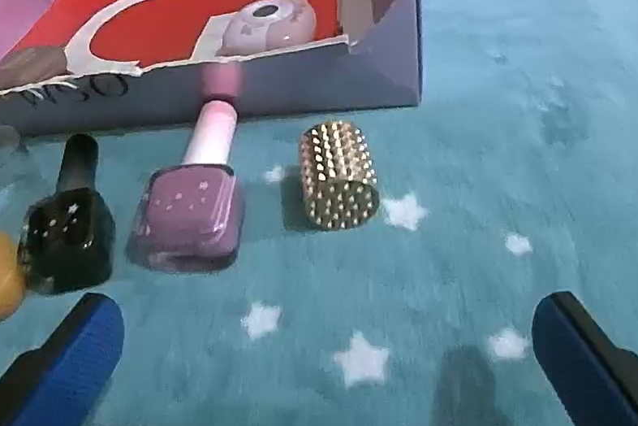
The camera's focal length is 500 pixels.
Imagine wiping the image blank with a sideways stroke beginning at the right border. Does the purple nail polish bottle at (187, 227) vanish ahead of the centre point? no
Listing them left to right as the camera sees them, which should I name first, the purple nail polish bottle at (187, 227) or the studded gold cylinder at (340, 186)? the purple nail polish bottle
